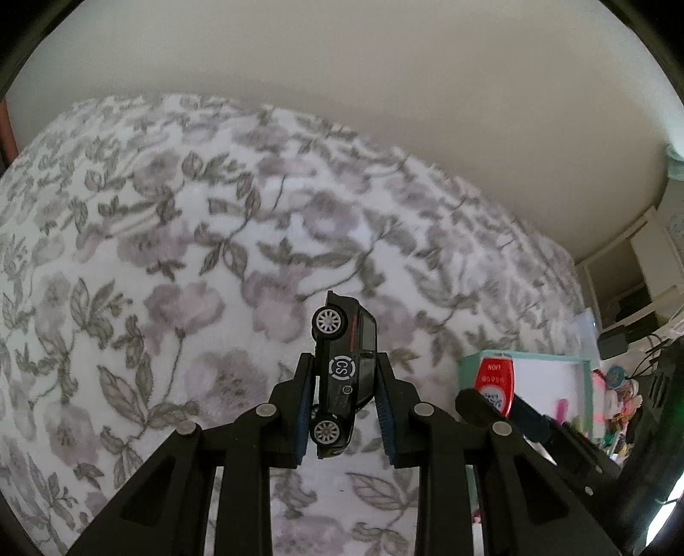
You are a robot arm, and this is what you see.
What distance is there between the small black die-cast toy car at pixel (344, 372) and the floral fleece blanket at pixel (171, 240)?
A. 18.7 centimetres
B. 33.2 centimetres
A
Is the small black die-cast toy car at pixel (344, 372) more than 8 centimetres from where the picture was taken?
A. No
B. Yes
B
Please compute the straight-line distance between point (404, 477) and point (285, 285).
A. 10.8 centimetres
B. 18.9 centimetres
B
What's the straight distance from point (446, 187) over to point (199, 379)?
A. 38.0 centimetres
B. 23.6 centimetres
A
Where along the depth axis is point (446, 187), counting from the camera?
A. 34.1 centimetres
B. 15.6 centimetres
A
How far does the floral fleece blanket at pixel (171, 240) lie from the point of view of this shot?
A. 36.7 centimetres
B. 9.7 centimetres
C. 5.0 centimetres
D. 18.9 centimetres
D
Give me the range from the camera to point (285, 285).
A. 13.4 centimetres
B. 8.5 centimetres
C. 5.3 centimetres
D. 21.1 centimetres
D
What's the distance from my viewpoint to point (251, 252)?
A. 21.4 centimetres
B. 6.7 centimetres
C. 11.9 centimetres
A
